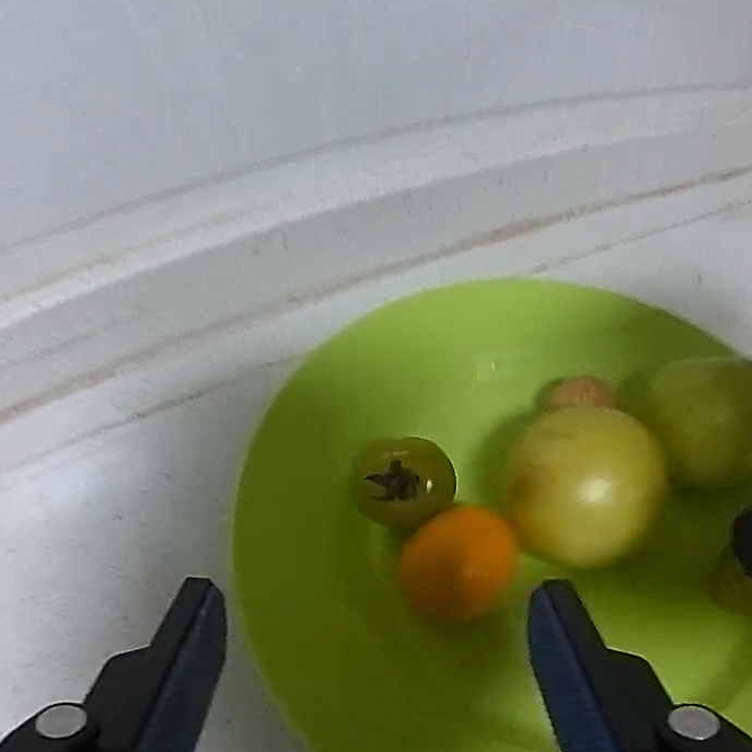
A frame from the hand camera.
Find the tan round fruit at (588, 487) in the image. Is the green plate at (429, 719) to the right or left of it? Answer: left
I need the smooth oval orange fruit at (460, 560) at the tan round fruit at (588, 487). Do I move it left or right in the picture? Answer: right
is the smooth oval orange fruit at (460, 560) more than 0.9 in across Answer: Yes
